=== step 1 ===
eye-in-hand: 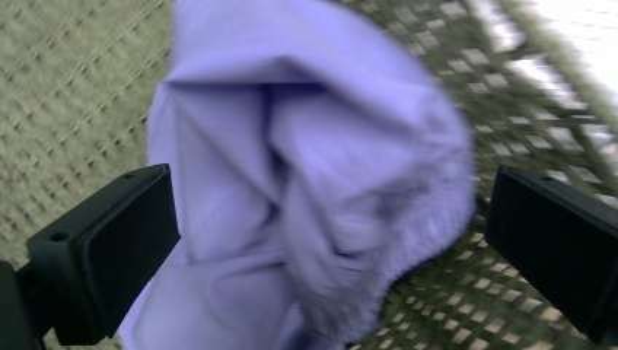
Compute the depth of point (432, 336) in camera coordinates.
approx. 142 mm
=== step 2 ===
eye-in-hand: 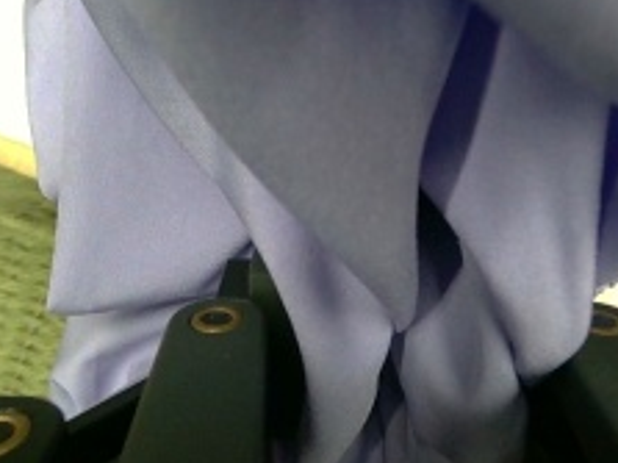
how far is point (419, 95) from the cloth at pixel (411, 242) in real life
approx. 18 mm
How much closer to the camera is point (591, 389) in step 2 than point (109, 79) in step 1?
125 mm
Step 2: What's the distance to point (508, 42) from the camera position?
approx. 67 mm
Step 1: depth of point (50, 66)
approx. 186 mm
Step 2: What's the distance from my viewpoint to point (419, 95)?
approx. 69 mm
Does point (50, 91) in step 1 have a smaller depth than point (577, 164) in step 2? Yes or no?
no
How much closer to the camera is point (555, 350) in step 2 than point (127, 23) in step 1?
120 mm
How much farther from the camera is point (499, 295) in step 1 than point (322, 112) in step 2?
62 mm
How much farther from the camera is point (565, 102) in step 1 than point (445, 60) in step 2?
28 mm
